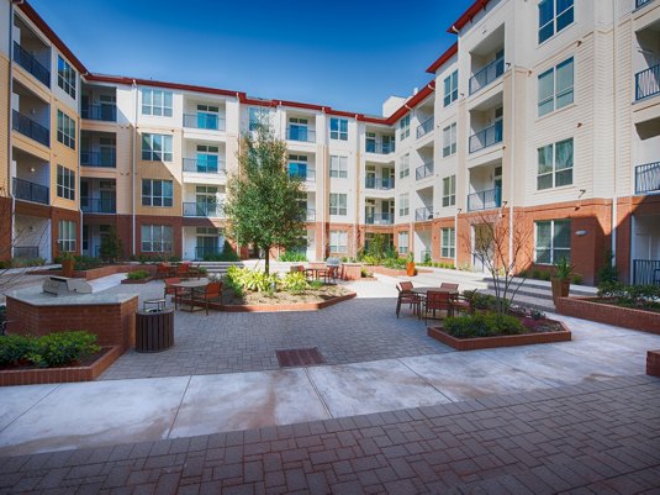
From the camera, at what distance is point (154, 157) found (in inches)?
1104

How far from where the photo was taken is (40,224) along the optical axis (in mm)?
21495

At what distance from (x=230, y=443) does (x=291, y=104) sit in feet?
104

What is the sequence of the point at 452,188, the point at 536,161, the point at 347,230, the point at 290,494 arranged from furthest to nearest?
the point at 347,230 → the point at 452,188 → the point at 536,161 → the point at 290,494

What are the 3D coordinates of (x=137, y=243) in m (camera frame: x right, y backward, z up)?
(-14.99, -27.37, 0.30)

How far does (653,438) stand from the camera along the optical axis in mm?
3702

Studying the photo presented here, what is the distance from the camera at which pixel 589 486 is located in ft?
9.80

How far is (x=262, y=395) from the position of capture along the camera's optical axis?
4.76 m

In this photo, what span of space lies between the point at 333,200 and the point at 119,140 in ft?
60.4

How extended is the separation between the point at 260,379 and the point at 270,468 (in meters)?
2.19

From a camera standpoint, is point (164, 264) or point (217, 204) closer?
point (164, 264)

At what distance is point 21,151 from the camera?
65.4 ft

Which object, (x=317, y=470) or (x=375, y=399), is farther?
(x=375, y=399)

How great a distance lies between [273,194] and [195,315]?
17.8ft

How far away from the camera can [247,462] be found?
3.29 m

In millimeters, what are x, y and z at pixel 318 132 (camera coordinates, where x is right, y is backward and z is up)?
(-1018, -32688, 10740)

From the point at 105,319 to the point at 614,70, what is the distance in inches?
821

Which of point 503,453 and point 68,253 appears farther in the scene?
point 68,253

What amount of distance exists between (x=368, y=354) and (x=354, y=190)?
2888cm

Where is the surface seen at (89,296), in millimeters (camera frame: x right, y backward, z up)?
(-4708, -6880, -963)

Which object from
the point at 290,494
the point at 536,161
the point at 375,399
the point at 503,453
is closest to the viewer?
the point at 290,494

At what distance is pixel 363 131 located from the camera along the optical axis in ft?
114

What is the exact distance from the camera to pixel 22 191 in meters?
19.5
